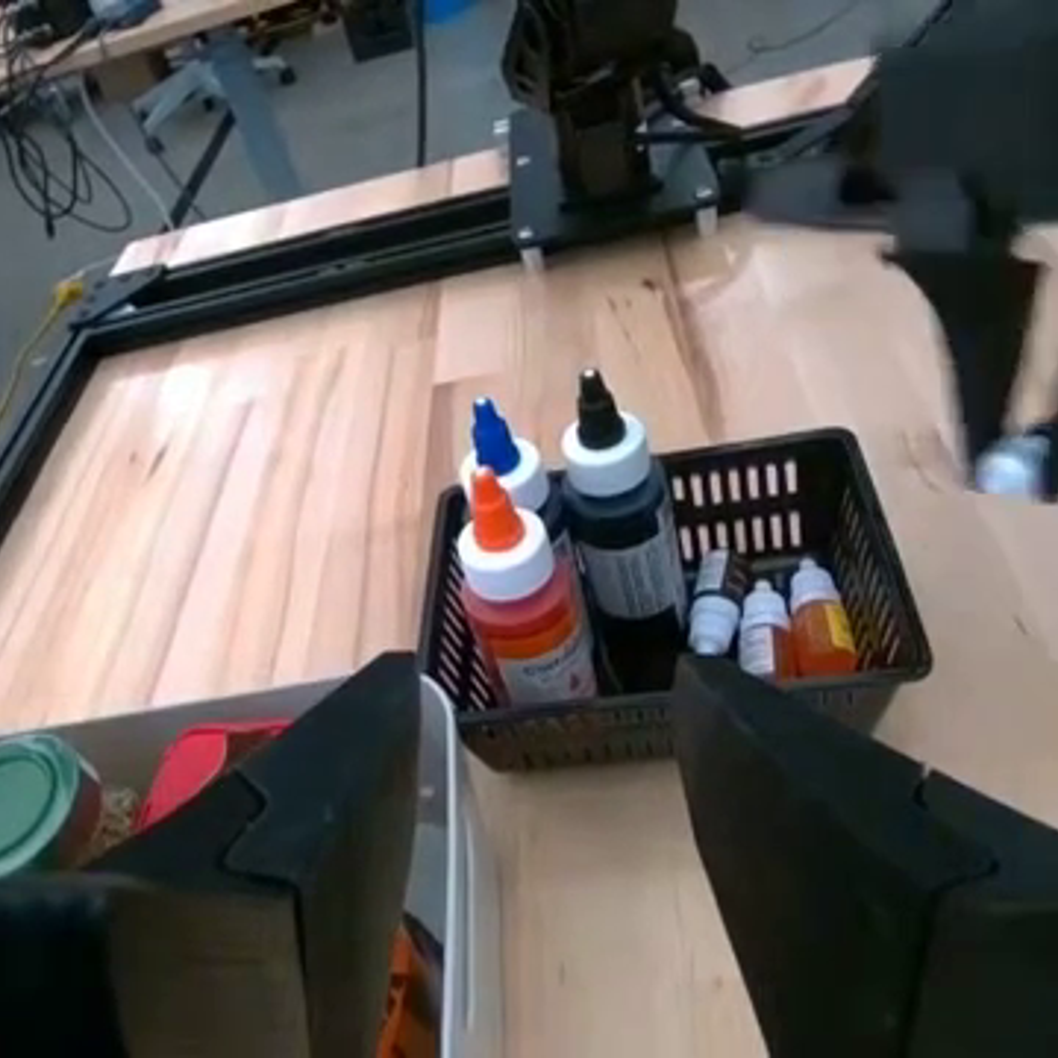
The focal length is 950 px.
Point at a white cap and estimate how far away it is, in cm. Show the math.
Position in the image: (606, 471)
Opposite edges: (565, 466), (648, 447)
Size in pixels = √((648 - 565)² + (466 - 447)²) = 85 px
Actual size ≈ 2.7 cm
Distance from the camera = focal length × actual size / size in pixels = 950 × 2.7 / 85 = 30.2 cm
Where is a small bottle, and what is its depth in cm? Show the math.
Position in the image: (521, 598)
Opposite edges: (465, 608), (567, 572)
Size in pixels = √((567 - 465)² + (608 - 572)²) = 108 px
Actual size ≈ 3.3 cm
Distance from the camera = focal length × actual size / size in pixels = 950 × 3.3 / 108 = 29.0 cm
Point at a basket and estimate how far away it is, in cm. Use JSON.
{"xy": [774, 498], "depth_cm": 35.5}
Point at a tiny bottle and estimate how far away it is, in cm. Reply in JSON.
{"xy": [768, 621], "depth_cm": 33.4}
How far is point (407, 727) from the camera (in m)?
0.095
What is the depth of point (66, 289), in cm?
292.0
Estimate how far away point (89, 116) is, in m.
3.521
